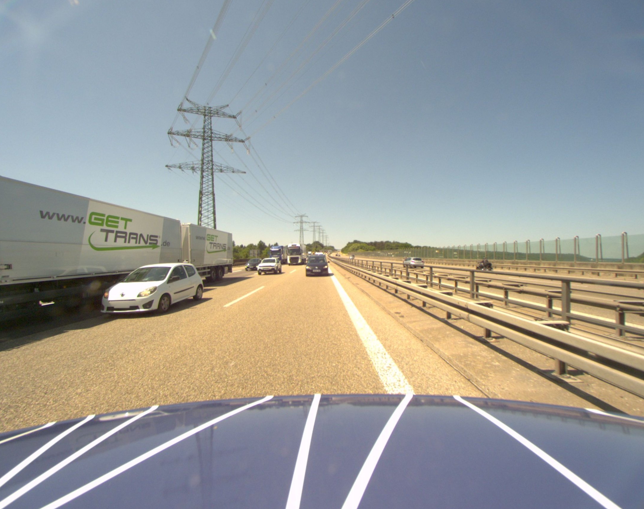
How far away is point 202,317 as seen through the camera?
25.6 feet

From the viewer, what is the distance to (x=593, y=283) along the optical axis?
18.0 metres

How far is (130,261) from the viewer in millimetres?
10178

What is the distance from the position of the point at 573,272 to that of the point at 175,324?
1327 inches

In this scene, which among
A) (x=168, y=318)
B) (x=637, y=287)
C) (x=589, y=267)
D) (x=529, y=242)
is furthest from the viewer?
(x=529, y=242)

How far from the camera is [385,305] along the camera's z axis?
8315 millimetres

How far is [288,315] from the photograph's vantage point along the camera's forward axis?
301 inches

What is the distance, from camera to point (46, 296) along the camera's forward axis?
7739 mm

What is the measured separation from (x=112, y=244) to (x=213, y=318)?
5090mm

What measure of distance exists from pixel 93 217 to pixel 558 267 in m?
35.1

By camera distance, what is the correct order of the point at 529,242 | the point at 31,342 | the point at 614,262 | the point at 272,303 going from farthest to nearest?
the point at 529,242 > the point at 614,262 > the point at 272,303 > the point at 31,342

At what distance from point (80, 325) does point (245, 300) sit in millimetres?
4893

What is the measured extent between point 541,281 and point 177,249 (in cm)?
2301

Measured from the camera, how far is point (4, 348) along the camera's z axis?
5502 millimetres

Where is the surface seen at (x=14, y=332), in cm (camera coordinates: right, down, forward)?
(-783, 197, 671)

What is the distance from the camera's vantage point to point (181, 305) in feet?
32.6

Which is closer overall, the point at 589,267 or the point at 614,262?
the point at 614,262

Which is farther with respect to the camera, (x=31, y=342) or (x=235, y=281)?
(x=235, y=281)

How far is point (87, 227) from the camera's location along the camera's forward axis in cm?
828

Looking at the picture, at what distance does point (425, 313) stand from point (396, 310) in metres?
0.86

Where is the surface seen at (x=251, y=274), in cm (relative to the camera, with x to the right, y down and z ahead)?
(-716, 200, 2691)

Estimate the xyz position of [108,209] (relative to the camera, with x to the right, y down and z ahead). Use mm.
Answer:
(-7378, -1553, 9244)

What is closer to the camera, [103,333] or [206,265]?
[103,333]
